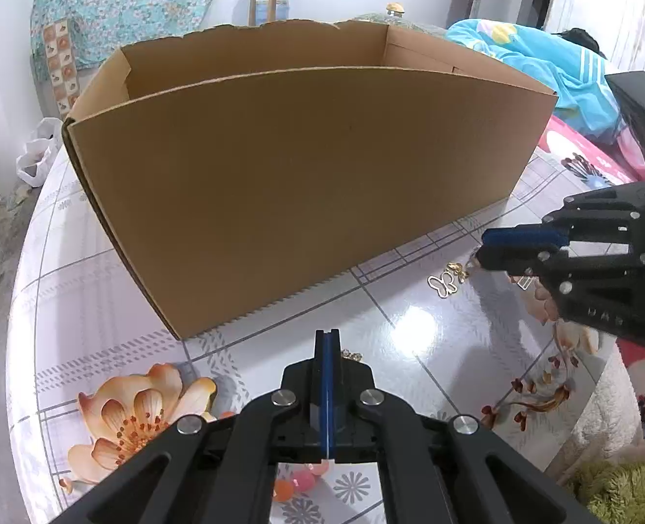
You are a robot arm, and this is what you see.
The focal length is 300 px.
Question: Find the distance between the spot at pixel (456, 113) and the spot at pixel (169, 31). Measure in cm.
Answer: 206.7

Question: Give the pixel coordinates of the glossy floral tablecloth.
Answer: (398, 326)

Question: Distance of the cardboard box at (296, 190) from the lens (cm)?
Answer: 10.4

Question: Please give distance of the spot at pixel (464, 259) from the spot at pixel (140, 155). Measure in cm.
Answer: 19.4

